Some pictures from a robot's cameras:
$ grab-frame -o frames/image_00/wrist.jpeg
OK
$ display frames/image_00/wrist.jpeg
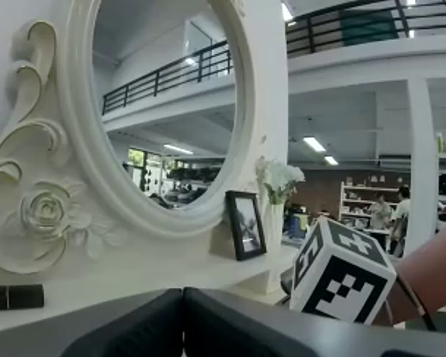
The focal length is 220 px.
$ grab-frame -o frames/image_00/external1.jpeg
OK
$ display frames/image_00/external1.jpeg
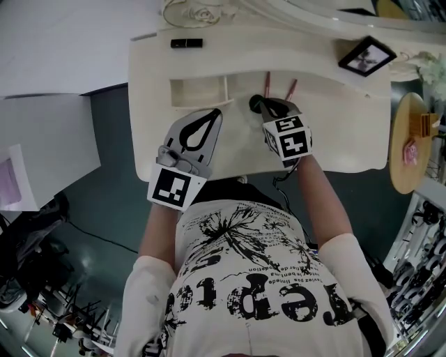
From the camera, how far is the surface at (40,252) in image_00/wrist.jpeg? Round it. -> 21 cm.
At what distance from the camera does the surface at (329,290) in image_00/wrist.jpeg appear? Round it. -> 15 cm.
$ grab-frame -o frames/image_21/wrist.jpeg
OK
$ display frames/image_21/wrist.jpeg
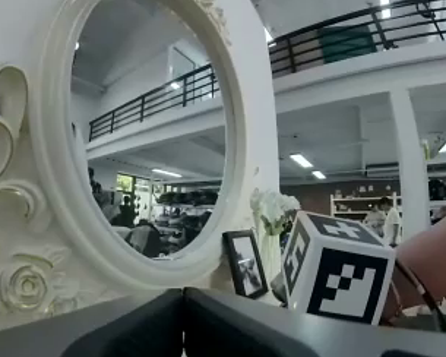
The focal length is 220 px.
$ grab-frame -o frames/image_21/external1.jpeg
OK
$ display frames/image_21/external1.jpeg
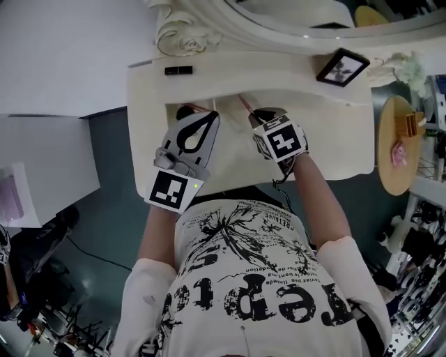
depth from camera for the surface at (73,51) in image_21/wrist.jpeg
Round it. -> 22 cm.
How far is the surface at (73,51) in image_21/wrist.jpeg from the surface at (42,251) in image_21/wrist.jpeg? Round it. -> 26 cm.
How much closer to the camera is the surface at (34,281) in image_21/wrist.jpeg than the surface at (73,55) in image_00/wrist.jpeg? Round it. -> 6 cm.
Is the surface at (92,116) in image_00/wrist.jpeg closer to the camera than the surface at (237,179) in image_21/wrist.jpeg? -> Yep.
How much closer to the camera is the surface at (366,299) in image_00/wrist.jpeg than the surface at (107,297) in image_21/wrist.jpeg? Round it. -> 11 cm.
